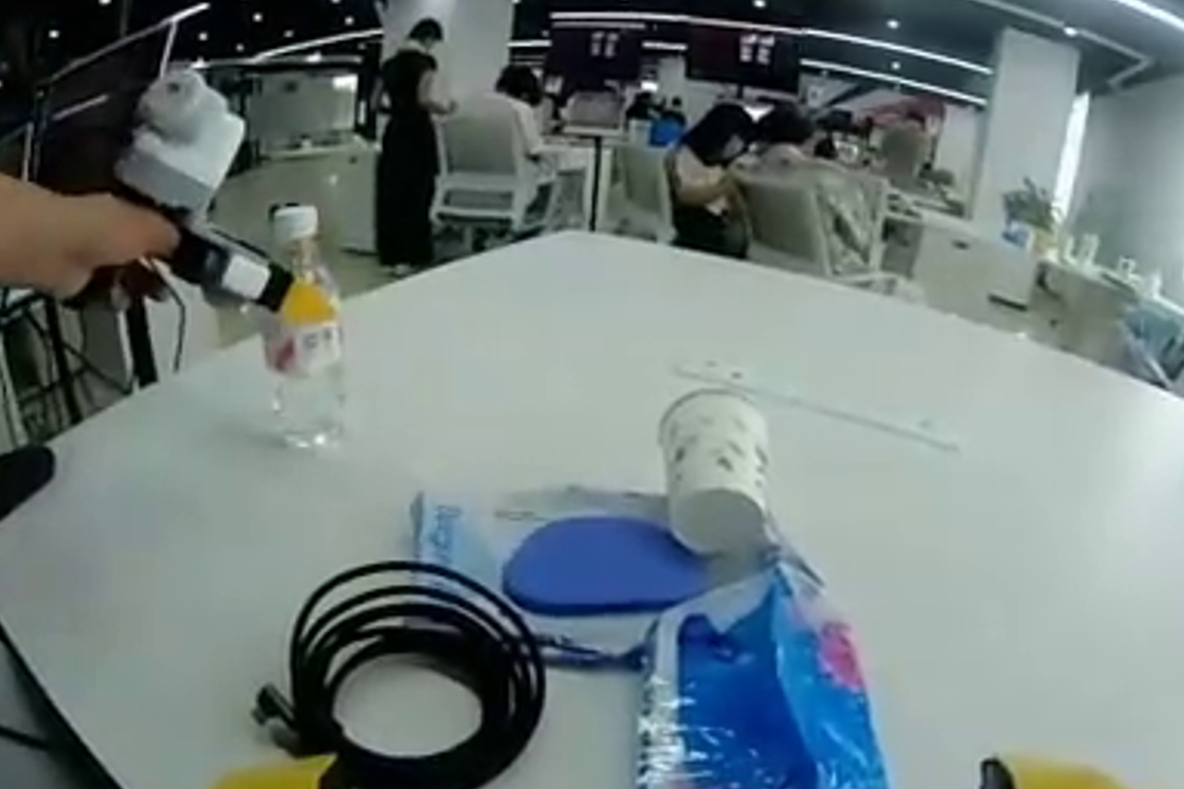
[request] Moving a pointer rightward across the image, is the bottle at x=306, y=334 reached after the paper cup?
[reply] no
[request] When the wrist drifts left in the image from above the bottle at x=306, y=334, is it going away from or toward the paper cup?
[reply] away from
